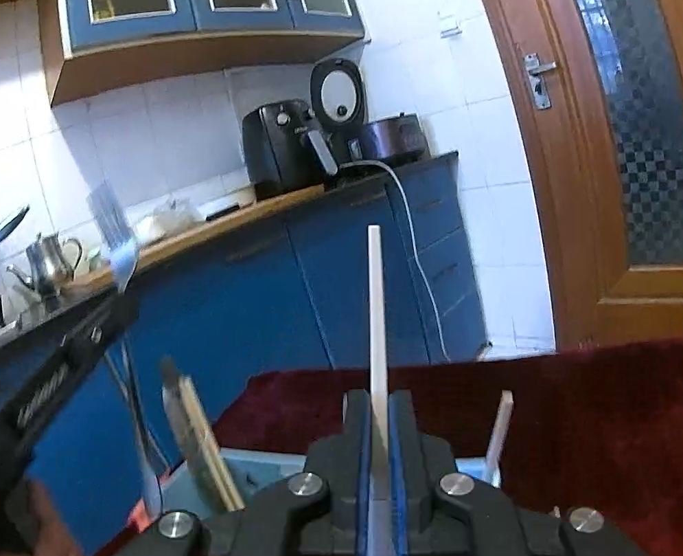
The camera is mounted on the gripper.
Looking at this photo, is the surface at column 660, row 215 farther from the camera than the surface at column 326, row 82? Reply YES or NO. NO.
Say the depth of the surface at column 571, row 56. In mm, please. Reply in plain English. About 1000mm from the camera.
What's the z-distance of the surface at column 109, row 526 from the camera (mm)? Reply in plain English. Roughly 607mm from the viewpoint.
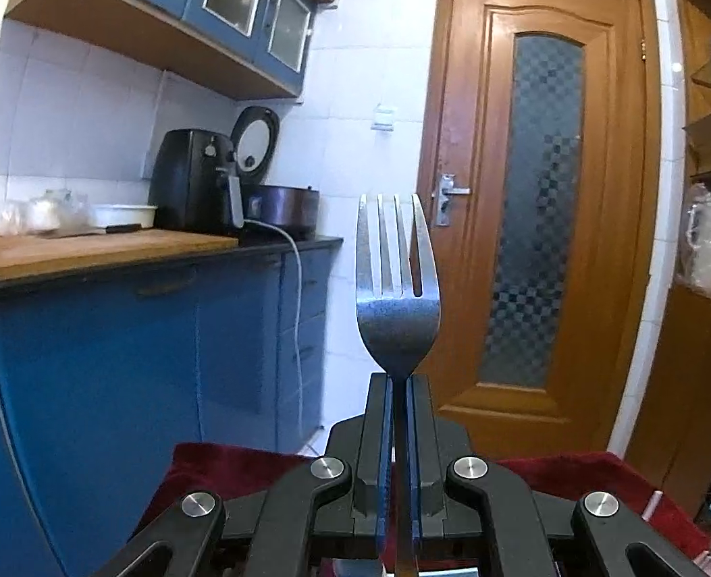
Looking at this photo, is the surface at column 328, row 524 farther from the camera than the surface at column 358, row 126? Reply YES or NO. NO.
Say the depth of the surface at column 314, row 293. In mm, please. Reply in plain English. About 1444mm from the camera.
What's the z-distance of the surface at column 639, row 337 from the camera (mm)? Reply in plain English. Roughly 1249mm from the viewpoint.
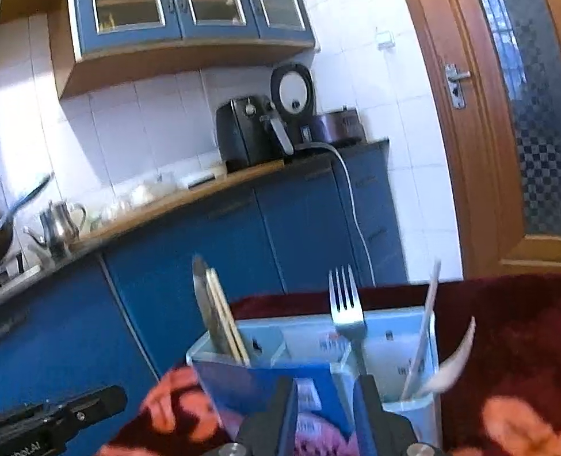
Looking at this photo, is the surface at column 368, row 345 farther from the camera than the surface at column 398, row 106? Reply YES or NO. NO.
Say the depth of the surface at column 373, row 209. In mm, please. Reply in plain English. About 1445mm from the camera.
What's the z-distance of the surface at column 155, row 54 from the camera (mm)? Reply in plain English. Roughly 1077mm from the viewpoint.
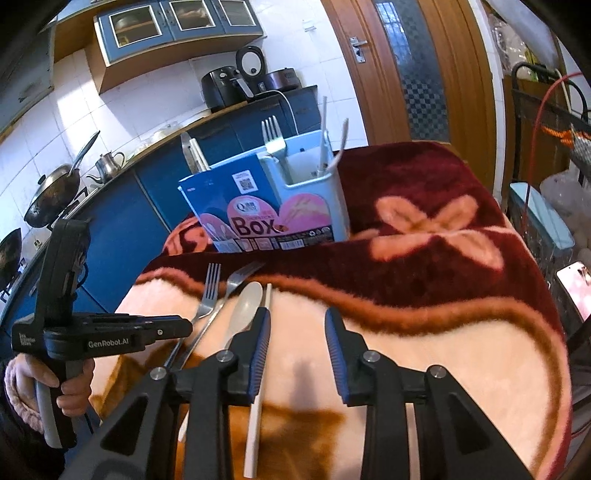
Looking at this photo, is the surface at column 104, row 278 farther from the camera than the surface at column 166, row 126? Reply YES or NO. NO.
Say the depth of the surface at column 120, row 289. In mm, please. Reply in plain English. About 602mm from the camera.
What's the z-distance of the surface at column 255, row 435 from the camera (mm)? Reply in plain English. Roughly 116mm from the viewpoint.
